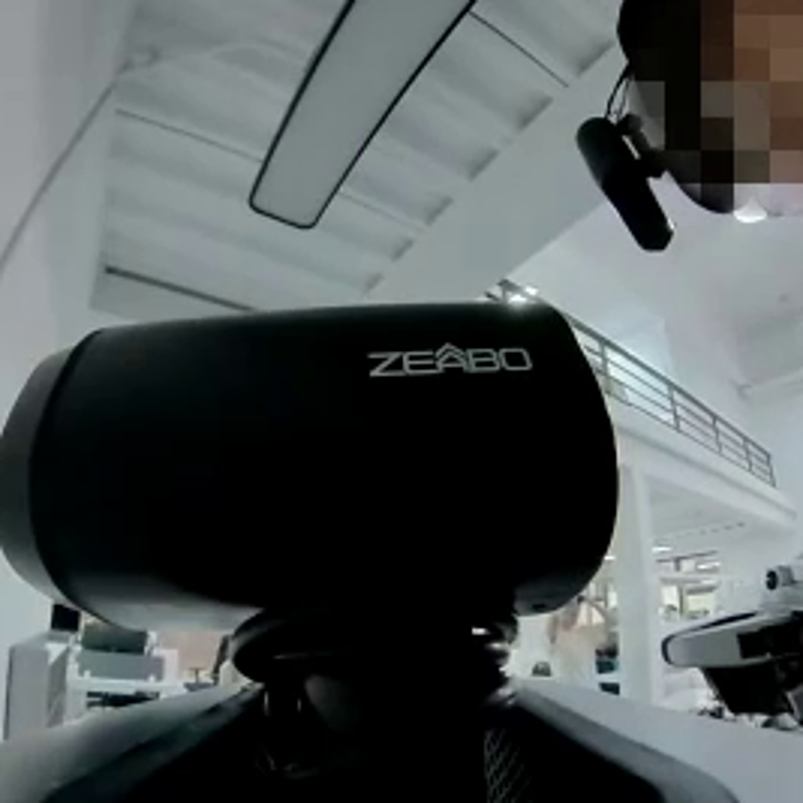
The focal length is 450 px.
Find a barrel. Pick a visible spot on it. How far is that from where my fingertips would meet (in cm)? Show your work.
Where the fingertips would meet: pixel (400, 672), depth ≈ 11.0 cm
Barrel: pixel (302, 458), depth ≈ 9.0 cm
Ahead = object depth - fingertip depth = 9.0 - 11.0 = -2.0 cm
Right of the fingertips ≈ -2.1 cm
Down from the fingertips ≈ -5.4 cm
Total distance = √(ahead² + right² + down²) = √((-2.0)² + (-2.1)² + (-5.4)²) = 6.1 cm
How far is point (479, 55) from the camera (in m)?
0.89
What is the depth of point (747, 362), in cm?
514.1
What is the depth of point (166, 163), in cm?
119.9
